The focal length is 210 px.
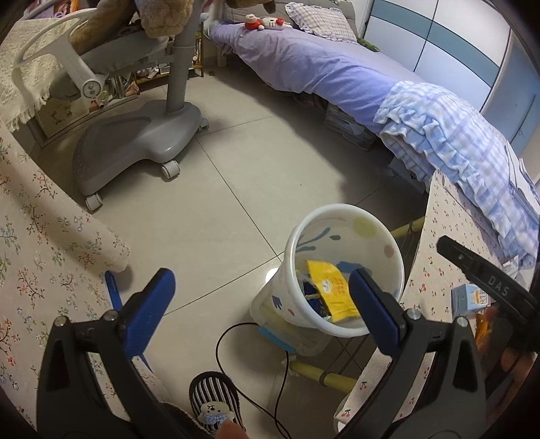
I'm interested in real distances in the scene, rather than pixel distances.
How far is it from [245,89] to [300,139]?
1.855 ft

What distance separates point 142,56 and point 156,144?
0.319 metres

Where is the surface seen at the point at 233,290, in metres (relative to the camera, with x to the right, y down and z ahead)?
(-0.073, 0.197, 0.502)

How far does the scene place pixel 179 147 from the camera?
659 millimetres

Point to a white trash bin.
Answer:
(344,270)

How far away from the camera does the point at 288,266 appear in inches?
9.11

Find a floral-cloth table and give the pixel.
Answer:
(40, 236)

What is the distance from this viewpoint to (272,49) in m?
0.788

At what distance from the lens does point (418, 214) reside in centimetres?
73.0

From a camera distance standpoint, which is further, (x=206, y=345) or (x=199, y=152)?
(x=199, y=152)

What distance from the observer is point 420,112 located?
1.275 feet

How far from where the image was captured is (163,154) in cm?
62.3

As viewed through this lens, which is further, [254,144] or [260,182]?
[254,144]

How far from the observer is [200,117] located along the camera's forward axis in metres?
0.766

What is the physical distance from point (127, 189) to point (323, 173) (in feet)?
2.419

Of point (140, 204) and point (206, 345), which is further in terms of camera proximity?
point (140, 204)

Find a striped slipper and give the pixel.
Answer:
[216, 402]

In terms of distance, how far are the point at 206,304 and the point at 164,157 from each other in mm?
482

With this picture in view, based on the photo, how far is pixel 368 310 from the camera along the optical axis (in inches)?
3.20

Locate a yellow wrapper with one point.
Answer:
[332, 290]

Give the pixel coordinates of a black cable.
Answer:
(286, 371)

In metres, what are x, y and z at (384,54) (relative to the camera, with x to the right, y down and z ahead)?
(1.148, -1.481, 1.263)
